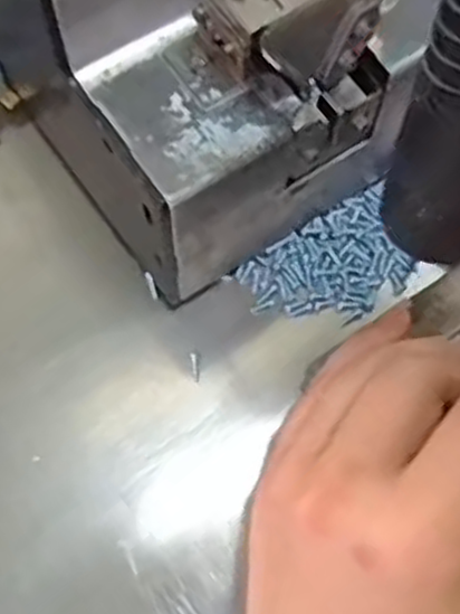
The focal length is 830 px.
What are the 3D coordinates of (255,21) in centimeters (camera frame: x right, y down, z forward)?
(0.7, -8.0, 23.3)

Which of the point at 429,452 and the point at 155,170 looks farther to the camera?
the point at 155,170

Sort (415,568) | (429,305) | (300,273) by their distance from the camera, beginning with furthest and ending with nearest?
(300,273) > (429,305) > (415,568)

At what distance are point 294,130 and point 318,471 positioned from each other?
102 millimetres

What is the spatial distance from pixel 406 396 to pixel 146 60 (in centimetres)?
12.8

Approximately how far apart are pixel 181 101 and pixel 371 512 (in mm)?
131

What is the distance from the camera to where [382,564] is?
7.79 inches

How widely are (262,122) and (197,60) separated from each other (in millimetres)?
28

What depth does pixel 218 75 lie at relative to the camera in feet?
0.825

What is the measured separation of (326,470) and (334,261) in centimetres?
11.8

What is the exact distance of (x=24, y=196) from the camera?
33.3 centimetres

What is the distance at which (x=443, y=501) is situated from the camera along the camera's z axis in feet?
0.663

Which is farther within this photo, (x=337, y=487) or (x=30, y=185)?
(x=30, y=185)

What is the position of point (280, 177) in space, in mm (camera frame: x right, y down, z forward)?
(17, -42, 271)

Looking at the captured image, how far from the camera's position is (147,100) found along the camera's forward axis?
0.250 m

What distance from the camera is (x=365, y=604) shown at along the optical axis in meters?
0.200

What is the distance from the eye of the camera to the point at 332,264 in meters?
0.314

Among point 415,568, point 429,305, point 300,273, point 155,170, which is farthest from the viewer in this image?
point 300,273

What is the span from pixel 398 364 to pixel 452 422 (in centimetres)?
2.9

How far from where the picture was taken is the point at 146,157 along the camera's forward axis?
0.243 meters

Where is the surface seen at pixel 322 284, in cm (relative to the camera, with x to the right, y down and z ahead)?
(3.5, -0.8, 31.2)

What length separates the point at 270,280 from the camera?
31.2 centimetres

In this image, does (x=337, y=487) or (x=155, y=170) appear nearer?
(x=337, y=487)
